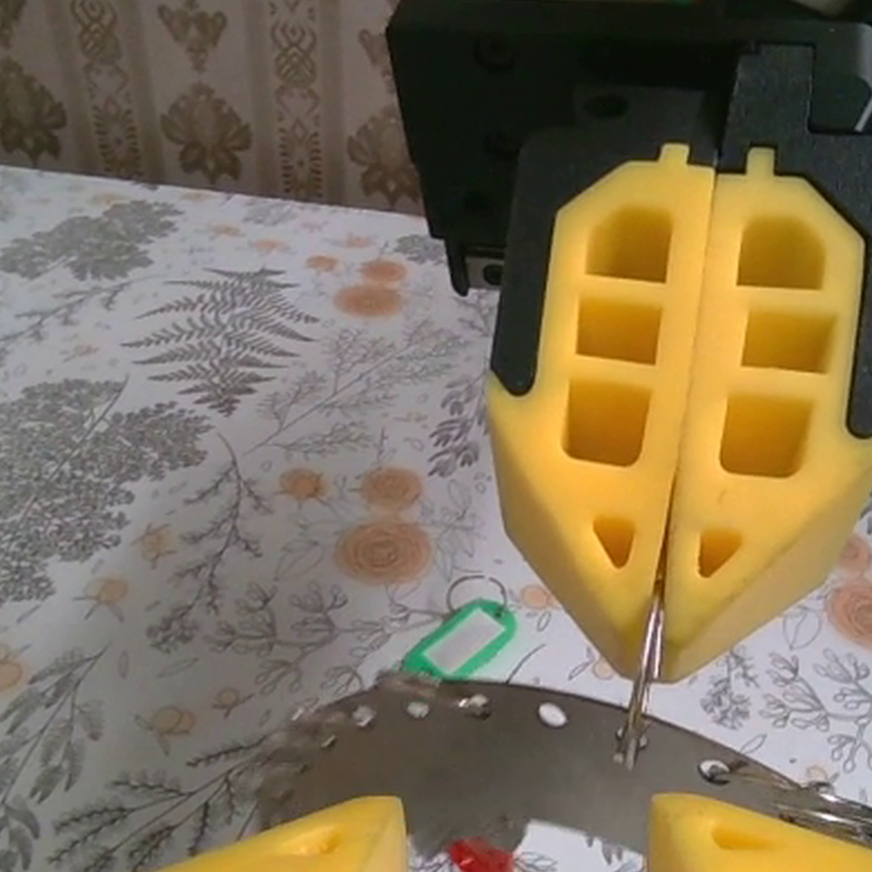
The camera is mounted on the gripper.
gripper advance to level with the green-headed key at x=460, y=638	201 millimeters
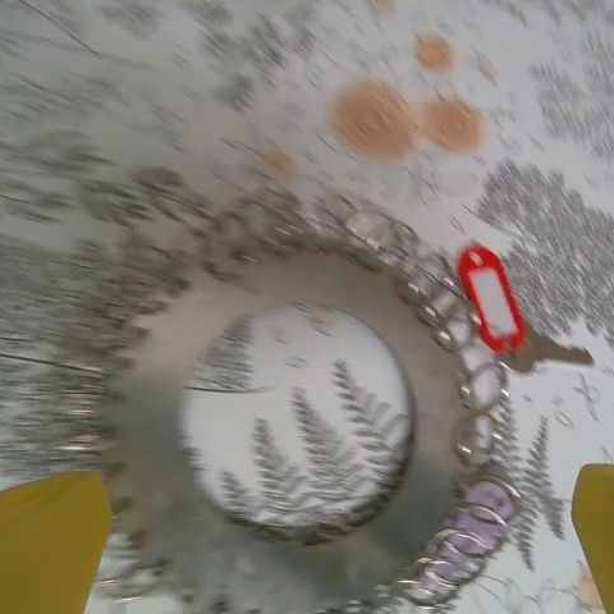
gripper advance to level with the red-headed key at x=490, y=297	132 millimeters
